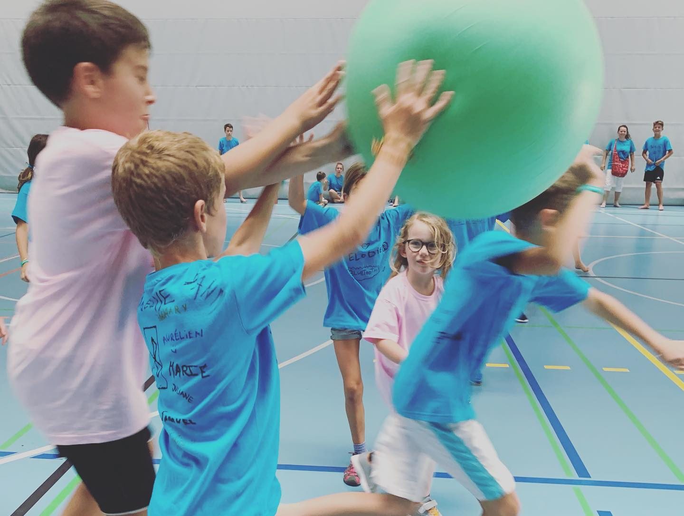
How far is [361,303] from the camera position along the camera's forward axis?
2.92 m

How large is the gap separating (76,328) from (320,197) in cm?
264

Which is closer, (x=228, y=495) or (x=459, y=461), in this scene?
(x=228, y=495)

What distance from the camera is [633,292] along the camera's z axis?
19.0 ft

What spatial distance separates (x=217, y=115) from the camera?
1320cm

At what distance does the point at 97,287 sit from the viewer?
1.36 metres

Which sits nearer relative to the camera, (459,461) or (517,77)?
(517,77)

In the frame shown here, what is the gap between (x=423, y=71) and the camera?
112 cm

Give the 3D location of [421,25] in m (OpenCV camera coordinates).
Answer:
(0.15, -0.45, 1.14)

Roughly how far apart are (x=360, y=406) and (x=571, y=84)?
6.40 feet

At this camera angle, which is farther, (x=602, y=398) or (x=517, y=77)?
(x=602, y=398)

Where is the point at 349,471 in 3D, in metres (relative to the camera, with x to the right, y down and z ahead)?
(0.04, 0.96, 2.69)

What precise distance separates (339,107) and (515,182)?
1.50ft

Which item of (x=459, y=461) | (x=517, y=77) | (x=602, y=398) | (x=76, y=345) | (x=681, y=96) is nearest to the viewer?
(x=517, y=77)

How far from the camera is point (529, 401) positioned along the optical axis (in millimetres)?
3480

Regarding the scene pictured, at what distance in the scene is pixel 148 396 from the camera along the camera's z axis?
3.42 m

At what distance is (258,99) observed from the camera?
1304cm

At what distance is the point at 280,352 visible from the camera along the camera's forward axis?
4.22 m

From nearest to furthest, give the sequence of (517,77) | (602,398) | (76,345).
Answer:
1. (517,77)
2. (76,345)
3. (602,398)

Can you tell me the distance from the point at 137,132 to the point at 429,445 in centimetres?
133

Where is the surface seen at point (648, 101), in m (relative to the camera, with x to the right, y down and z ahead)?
(6.40, -3.26, 12.38)

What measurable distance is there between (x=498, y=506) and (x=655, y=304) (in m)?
4.22

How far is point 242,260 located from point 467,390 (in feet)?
3.42
